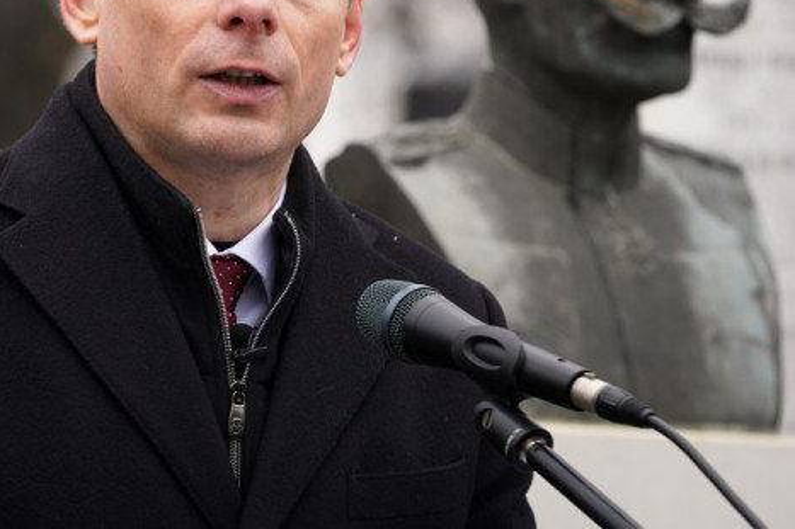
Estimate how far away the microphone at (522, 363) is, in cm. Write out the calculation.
Edge pixels: (366, 288), (645, 427)
Real size parallel to the image plane ≈ 34.0 cm
Apparent size = sqrt((645 - 366)^2 + (427 - 288)^2) = 312 px
Focal length ≈ 4220 px
Depth = focal length * real size / apparent size = 4220 * 34.0 / 312 = 459.9 cm
